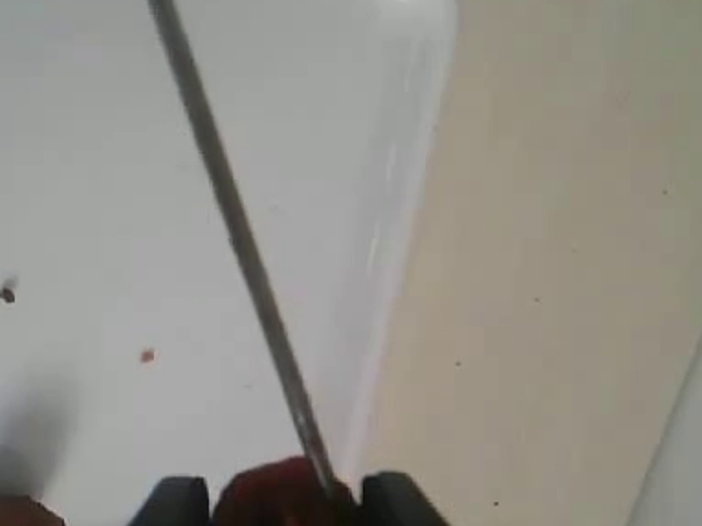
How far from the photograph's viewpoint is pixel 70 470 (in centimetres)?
23.0

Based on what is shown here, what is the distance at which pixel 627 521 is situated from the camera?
0.42 meters

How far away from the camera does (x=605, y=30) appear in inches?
11.84

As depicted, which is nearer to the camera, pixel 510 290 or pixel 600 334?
pixel 510 290

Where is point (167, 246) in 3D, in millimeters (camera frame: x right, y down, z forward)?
(-46, -4, 226)

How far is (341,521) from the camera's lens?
0.11 metres

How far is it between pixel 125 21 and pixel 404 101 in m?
0.09

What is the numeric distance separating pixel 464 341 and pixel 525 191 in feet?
0.18

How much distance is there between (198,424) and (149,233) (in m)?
0.06

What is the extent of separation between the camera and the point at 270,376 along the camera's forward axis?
0.856 feet

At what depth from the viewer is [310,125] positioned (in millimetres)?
241

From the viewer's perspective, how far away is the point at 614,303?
0.35 metres

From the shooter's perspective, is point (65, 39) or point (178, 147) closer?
point (65, 39)

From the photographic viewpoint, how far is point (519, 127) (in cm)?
29.2

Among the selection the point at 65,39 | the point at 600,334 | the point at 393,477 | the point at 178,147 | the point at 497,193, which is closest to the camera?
the point at 393,477

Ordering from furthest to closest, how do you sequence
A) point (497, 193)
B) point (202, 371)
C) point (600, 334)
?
1. point (600, 334)
2. point (497, 193)
3. point (202, 371)

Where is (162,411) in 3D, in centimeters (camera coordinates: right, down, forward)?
(-5.1, 4.0, 24.1)

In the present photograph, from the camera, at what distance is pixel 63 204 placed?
8.08 inches

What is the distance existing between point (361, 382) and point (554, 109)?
107mm

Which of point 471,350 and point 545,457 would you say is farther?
point 545,457

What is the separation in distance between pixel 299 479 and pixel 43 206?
117 mm

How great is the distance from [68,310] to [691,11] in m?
0.23

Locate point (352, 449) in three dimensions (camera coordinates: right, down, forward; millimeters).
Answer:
(1, 60, 290)
